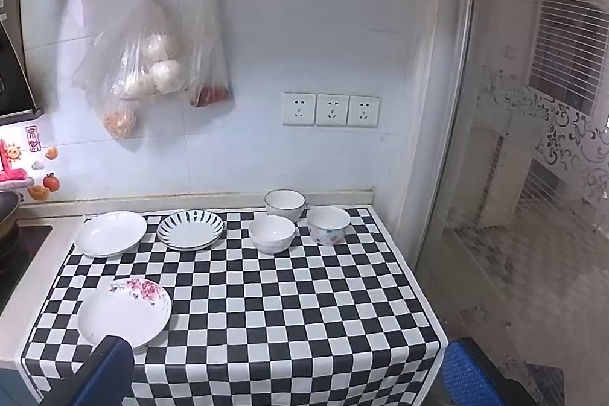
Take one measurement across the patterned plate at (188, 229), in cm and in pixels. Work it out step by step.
True size ≈ 16.5 cm
Edges: (157, 231), (223, 231)
Apparent size = 223 - 157 = 66 px
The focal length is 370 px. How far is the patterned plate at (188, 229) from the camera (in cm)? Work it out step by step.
Depth = focal length · true size / apparent size = 370 · 16.5 / 66 = 92.5 cm
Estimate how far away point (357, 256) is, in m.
0.829
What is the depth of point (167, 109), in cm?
80.6
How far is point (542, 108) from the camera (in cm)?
46.5
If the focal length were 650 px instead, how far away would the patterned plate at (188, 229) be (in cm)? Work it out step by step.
Depth = focal length · true size / apparent size = 650 · 16.5 / 66 = 162.5 cm
